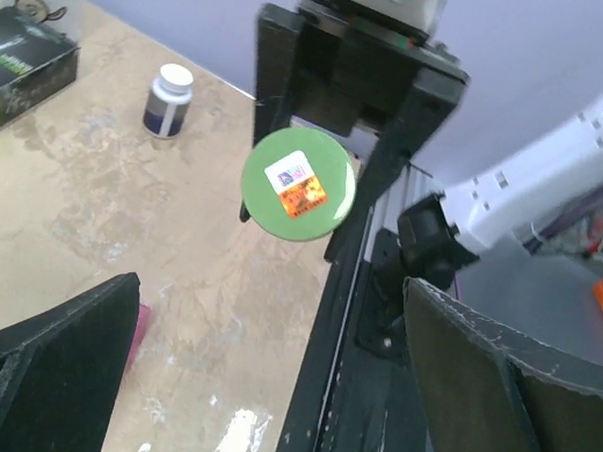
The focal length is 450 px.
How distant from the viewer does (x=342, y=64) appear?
22.4 cm

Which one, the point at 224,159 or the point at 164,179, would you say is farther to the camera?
the point at 224,159

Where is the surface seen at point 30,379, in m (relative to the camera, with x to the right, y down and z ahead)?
(-0.052, 0.030, 0.086)

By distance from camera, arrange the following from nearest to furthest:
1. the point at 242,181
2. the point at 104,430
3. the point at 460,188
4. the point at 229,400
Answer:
1. the point at 104,430
2. the point at 242,181
3. the point at 229,400
4. the point at 460,188

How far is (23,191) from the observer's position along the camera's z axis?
455 millimetres

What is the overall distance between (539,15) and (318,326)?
1.626ft

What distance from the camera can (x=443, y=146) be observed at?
2.486 feet

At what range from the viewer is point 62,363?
0.098m

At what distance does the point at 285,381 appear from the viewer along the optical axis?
462 millimetres

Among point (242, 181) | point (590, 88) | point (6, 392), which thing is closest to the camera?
point (6, 392)

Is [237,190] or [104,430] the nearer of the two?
[104,430]

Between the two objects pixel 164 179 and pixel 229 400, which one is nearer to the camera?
pixel 229 400

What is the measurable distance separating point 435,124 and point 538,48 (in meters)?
0.524

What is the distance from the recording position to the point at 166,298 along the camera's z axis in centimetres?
45.8

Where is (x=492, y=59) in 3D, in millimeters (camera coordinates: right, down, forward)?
(274, -239, 642)

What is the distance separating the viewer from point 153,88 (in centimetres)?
53.8

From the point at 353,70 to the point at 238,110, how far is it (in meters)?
0.492

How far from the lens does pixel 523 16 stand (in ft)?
1.945

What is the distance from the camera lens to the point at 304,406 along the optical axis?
45.6cm

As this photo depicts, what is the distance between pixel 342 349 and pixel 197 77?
465 mm

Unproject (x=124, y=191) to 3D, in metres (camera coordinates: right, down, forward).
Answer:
(-0.202, -0.039, 0.510)

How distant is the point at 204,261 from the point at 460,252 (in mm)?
276

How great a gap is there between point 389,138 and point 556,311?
642 mm
